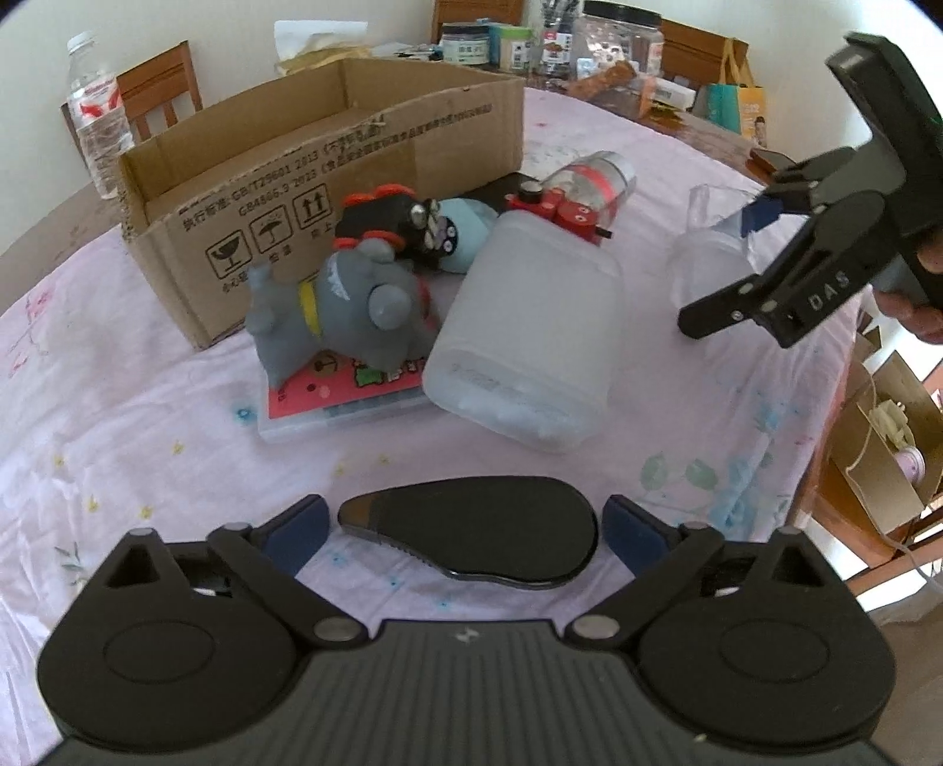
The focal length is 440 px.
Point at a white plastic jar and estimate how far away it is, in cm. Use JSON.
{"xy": [525, 336], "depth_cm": 14.0}
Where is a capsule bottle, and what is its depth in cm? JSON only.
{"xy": [596, 183], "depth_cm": 21.1}
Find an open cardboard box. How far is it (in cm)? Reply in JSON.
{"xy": [307, 159], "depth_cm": 17.3}
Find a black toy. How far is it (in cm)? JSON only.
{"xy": [395, 227], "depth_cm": 17.0}
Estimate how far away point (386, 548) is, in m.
0.142
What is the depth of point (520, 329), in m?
0.140
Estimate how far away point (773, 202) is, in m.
0.203
